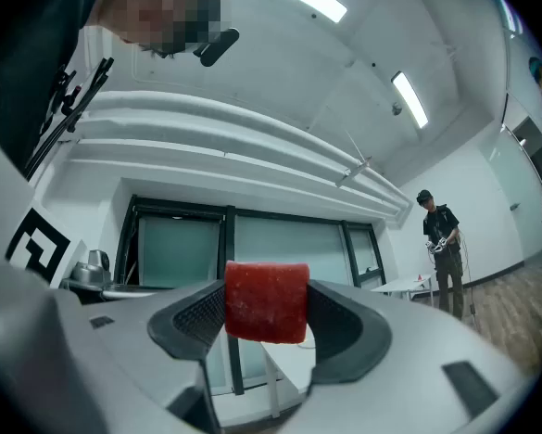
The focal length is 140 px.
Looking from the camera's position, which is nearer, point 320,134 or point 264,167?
point 264,167

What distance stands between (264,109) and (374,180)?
5.572ft

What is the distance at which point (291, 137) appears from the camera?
896mm

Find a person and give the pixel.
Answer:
(444, 248)

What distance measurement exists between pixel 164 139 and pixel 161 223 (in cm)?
78.4

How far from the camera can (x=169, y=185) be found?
0.897 m

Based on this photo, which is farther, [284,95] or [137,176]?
[284,95]

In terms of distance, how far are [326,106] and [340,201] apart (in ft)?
4.848

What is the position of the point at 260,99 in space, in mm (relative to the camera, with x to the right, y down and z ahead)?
(-118, -1545, 1519)

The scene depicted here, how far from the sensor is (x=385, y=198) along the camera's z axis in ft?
6.496

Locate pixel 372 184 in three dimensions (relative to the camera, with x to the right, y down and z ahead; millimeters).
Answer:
(1445, -459, 1726)

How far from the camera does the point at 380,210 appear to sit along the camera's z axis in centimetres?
235.1

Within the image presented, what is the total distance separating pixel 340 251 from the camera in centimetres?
188.3

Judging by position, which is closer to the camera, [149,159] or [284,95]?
[149,159]

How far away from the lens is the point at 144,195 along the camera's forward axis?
950 mm

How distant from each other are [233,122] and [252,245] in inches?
41.80

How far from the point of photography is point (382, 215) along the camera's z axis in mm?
2278

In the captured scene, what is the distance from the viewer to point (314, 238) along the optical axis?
1.756 meters
